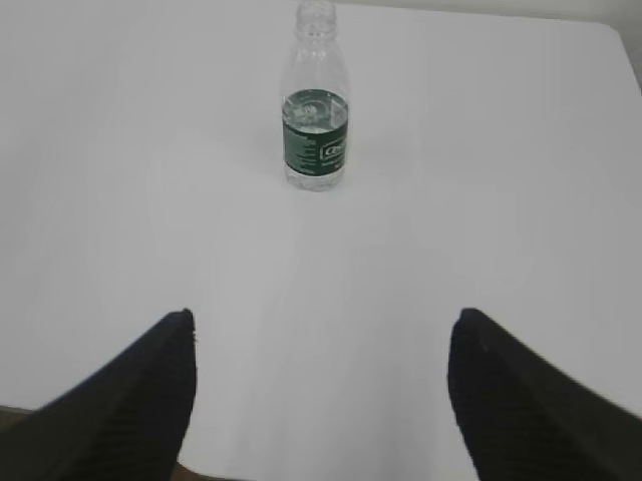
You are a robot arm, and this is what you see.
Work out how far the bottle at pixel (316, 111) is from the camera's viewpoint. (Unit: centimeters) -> Looks like 39.7 cm.
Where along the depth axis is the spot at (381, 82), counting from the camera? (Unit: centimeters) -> 56.5 cm, roughly.
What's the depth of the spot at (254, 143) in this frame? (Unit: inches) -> Roughly 20.0 in.
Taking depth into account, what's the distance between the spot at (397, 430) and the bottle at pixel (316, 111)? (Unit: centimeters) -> About 24.5 cm, straight-line.
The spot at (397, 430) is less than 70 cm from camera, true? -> Yes.
